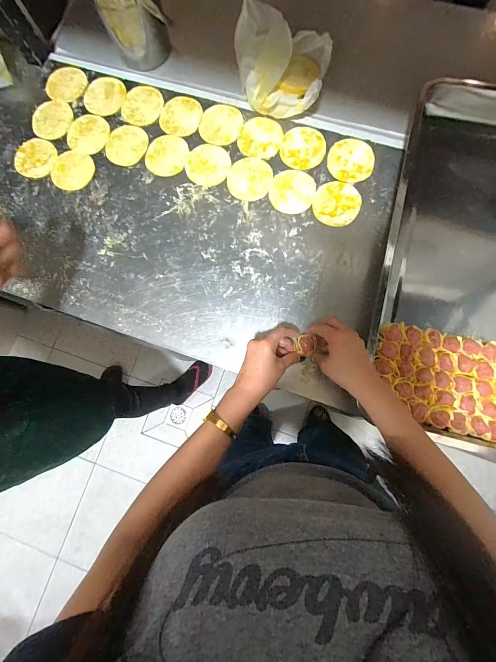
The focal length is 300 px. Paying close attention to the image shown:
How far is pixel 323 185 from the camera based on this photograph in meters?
0.55

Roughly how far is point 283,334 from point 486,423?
325mm

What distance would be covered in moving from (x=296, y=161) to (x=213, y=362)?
40.3cm

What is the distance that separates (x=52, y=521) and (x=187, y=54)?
5.476 ft

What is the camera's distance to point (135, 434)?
1.31 m

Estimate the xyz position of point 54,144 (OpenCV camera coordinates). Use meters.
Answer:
(-0.380, -0.367, 0.590)

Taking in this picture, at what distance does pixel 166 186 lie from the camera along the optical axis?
1.861 feet

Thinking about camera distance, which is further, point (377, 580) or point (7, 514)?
point (7, 514)

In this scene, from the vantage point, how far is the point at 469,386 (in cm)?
44.6

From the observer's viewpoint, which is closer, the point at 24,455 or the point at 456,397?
the point at 456,397

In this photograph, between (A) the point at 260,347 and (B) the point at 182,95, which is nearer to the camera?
(A) the point at 260,347

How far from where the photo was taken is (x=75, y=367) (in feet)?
4.71

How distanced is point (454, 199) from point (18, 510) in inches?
72.65

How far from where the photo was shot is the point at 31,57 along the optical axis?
603 mm

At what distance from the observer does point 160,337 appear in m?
0.53

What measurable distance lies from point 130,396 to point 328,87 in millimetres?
899

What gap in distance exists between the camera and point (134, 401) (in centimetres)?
90.1

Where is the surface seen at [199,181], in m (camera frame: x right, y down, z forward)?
(-0.091, -0.283, 0.564)

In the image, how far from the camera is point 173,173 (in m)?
0.57

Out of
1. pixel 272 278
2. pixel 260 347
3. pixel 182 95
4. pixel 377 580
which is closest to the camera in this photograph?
pixel 377 580

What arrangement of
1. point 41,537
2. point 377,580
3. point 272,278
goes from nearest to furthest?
1. point 377,580
2. point 272,278
3. point 41,537

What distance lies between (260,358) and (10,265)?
366 mm

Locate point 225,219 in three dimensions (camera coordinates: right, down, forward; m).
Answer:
(-0.042, -0.205, 0.552)
